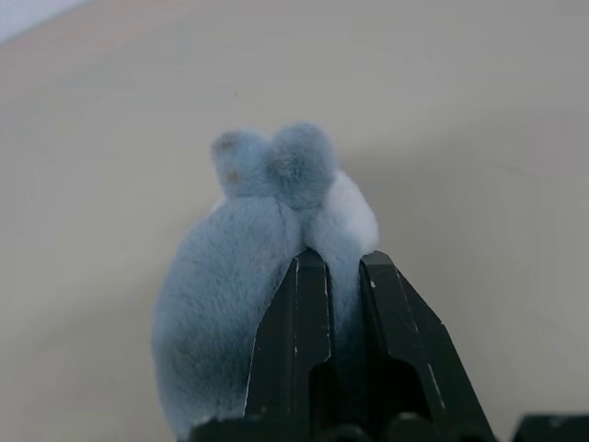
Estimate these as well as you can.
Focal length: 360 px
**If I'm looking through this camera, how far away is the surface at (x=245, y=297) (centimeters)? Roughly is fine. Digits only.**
8

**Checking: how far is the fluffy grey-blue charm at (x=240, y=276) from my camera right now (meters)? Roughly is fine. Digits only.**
0.08

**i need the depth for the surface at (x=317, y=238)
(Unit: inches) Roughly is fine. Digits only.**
3

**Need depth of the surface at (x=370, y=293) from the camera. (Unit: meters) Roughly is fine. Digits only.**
0.07

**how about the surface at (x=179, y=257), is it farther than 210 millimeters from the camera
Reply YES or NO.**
NO

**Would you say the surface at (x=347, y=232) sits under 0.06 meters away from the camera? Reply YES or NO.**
NO

